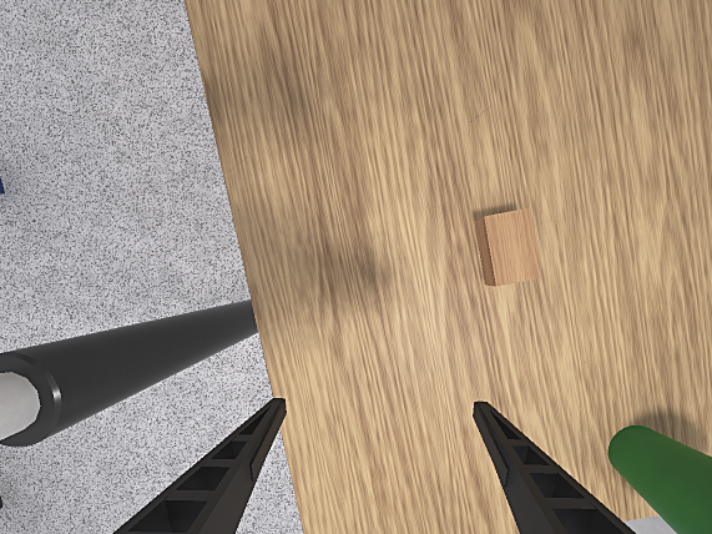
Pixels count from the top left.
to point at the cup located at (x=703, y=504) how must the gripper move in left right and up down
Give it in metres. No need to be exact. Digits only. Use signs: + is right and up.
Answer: [0.21, -0.12]
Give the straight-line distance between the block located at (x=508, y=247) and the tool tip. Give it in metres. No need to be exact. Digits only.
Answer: 0.19
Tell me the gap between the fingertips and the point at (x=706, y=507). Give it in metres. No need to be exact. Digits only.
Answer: 0.25
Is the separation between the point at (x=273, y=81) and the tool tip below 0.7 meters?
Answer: Yes
